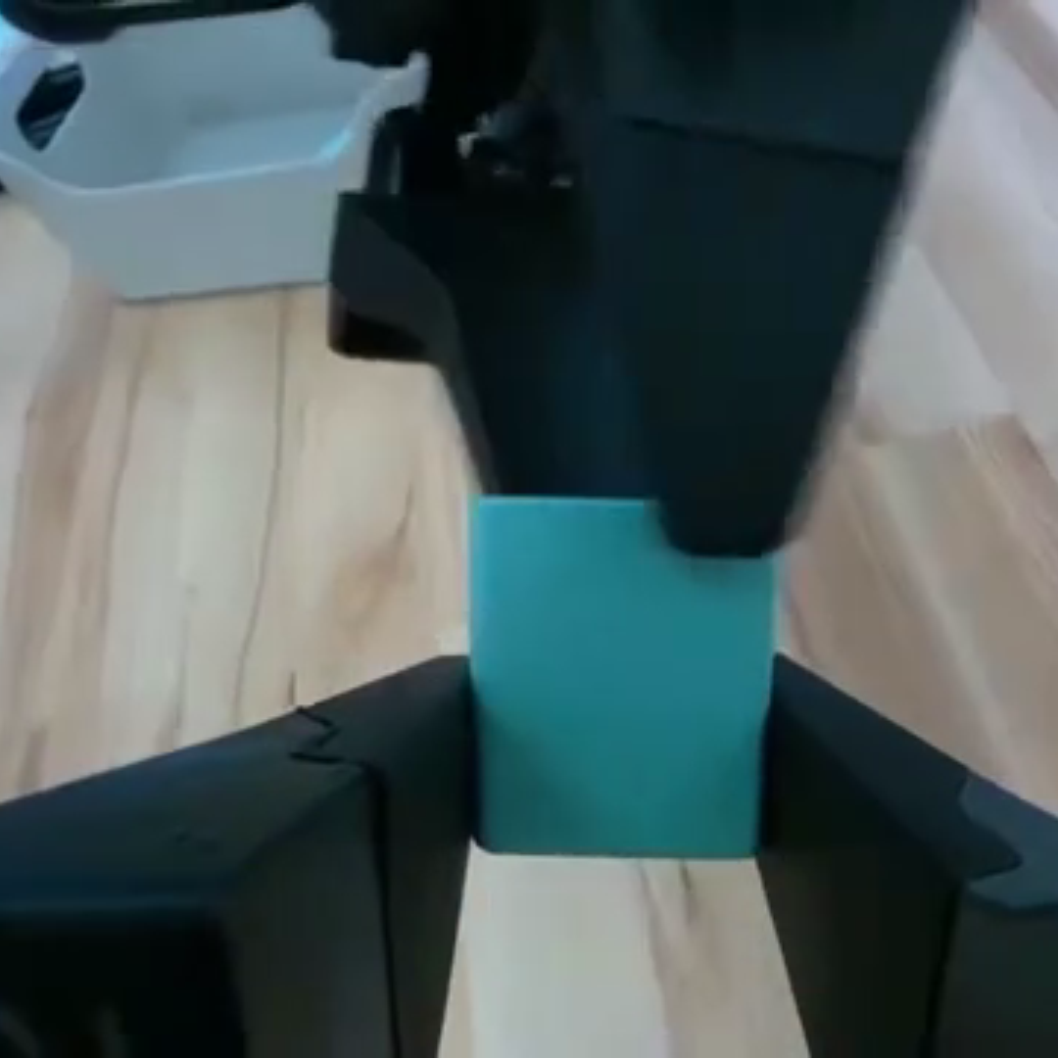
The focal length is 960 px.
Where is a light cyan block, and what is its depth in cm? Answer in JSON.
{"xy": [624, 692], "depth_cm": 9.3}
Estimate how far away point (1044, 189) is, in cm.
31.7
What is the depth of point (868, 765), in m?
0.076
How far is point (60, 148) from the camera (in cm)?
39.4
